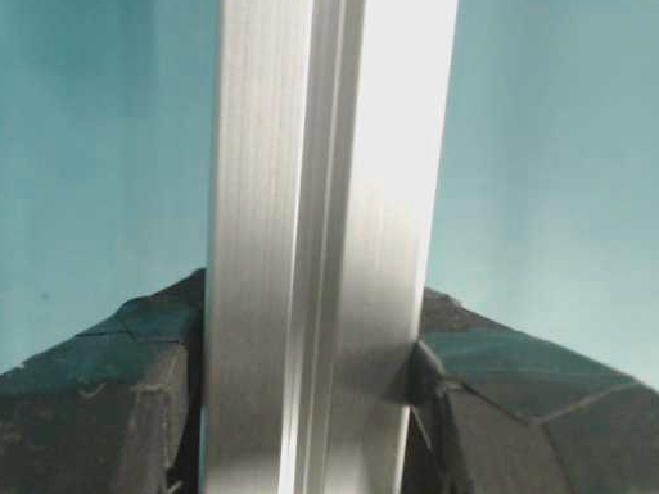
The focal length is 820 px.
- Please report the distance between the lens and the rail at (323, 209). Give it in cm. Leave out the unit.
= 11.2
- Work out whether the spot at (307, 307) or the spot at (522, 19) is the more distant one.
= spot at (522, 19)
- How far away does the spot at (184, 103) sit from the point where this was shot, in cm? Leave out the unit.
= 32.2
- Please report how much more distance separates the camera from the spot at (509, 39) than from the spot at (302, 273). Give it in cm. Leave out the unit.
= 20.4
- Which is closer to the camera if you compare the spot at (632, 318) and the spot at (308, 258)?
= spot at (308, 258)
